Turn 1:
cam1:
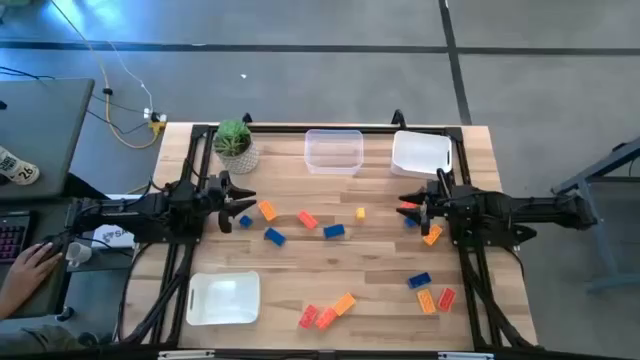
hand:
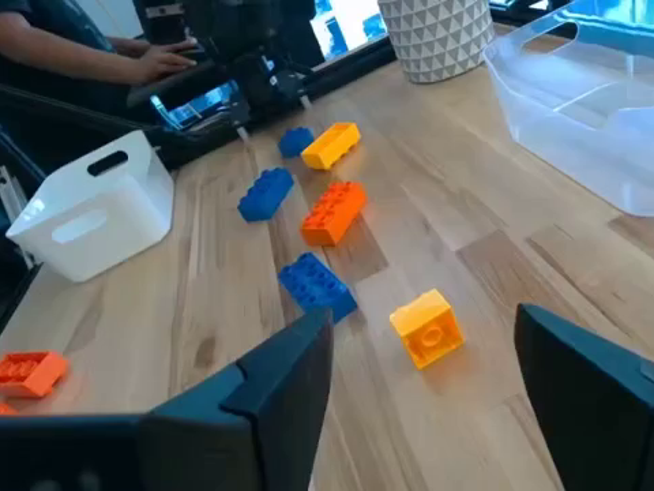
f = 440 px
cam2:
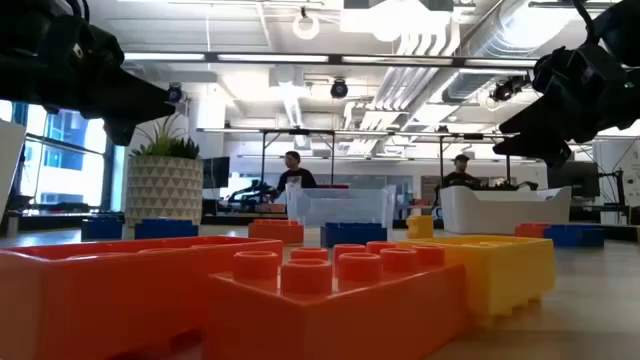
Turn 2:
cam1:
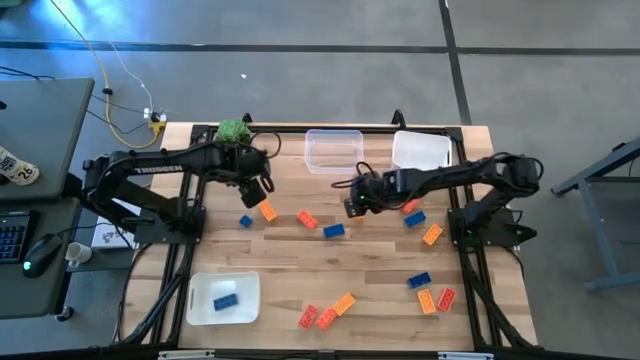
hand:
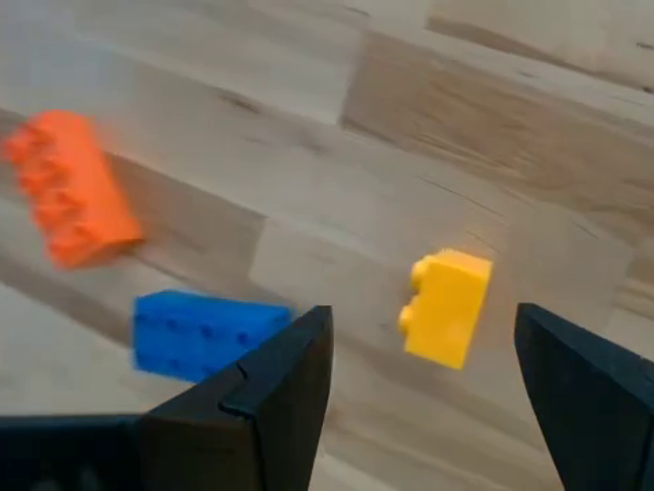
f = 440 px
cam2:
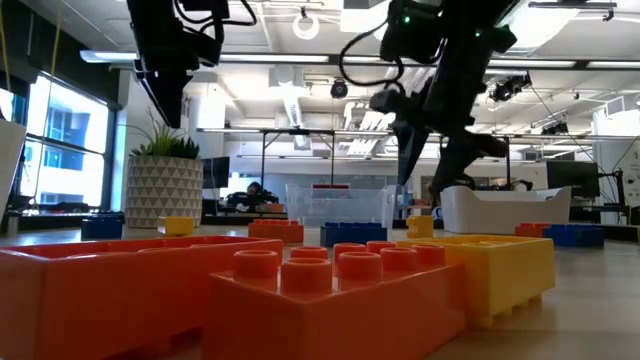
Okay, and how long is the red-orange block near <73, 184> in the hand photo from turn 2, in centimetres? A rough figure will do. About 7cm.
